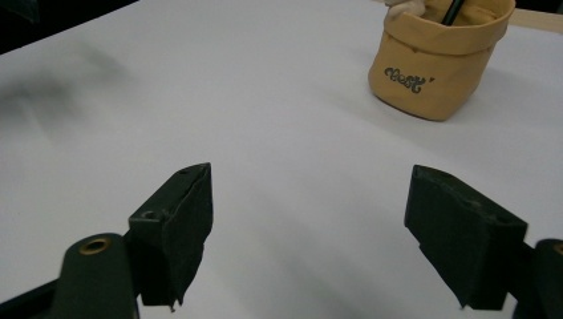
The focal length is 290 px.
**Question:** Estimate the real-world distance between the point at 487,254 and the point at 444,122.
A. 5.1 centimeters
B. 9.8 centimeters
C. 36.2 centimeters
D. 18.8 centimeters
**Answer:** D.

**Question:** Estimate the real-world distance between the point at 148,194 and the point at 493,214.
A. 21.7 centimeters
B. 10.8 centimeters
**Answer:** A.

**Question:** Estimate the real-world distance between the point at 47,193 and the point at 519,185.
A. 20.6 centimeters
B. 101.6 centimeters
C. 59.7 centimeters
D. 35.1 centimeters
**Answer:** D.

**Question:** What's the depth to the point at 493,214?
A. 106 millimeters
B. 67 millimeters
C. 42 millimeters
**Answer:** B.

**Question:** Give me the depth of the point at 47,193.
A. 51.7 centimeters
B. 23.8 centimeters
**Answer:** B.

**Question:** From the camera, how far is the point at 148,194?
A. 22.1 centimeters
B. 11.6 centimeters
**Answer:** A.

